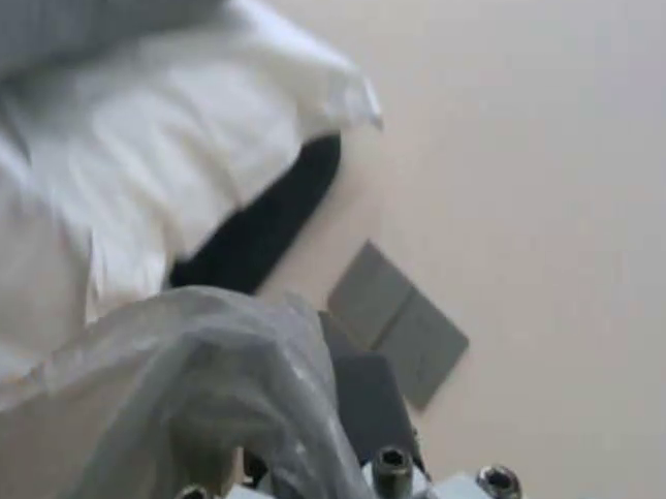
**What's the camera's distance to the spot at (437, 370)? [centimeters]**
approximately 62.9 cm

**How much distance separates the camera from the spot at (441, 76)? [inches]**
approximately 29.9 in

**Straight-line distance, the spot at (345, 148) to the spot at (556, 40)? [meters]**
approximately 0.300 m

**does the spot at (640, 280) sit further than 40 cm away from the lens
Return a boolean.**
true

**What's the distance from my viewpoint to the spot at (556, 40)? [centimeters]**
approximately 72.2 cm

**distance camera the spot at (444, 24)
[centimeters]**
approximately 78.6 cm

